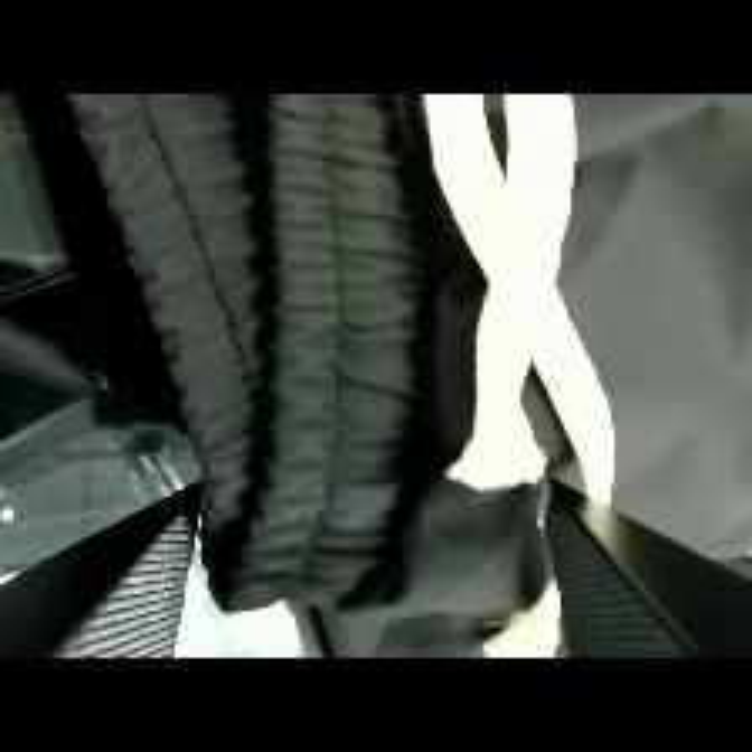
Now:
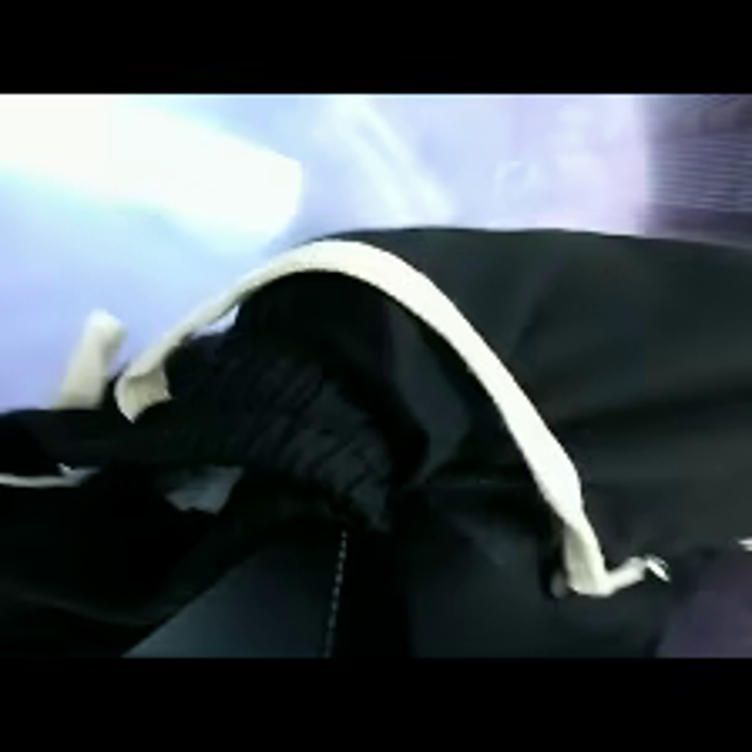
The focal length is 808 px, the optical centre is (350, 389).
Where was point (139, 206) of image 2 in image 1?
out of view
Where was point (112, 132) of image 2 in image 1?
out of view
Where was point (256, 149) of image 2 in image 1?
out of view
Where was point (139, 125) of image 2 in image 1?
out of view
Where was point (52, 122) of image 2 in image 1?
out of view
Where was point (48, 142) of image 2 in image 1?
out of view
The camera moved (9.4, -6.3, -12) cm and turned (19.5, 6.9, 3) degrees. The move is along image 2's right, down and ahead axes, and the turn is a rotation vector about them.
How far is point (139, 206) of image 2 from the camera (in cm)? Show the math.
Match in image 1: out of view, so can't triangulate
Depth by eye ≈ 31.3 cm
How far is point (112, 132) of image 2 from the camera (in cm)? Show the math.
Match in image 1: out of view, so can't triangulate
Depth by eye ≈ 30.6 cm
